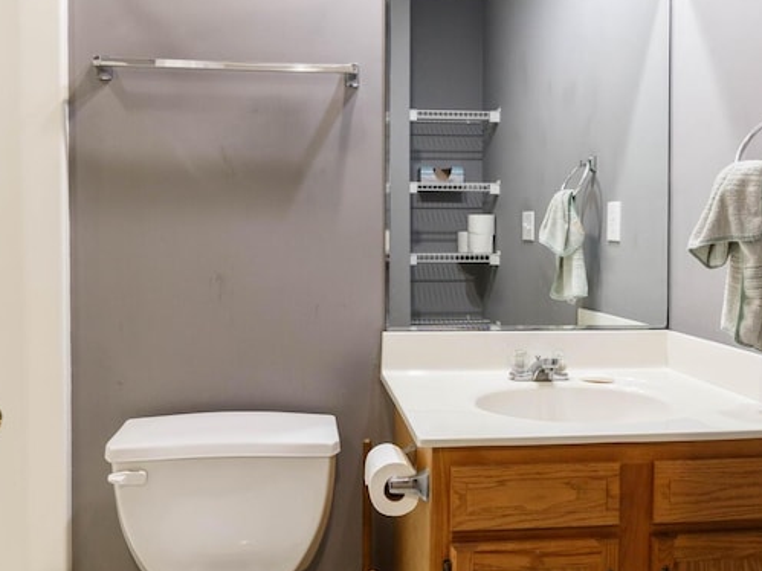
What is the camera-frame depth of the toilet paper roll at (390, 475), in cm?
134.5
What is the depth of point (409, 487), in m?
1.35
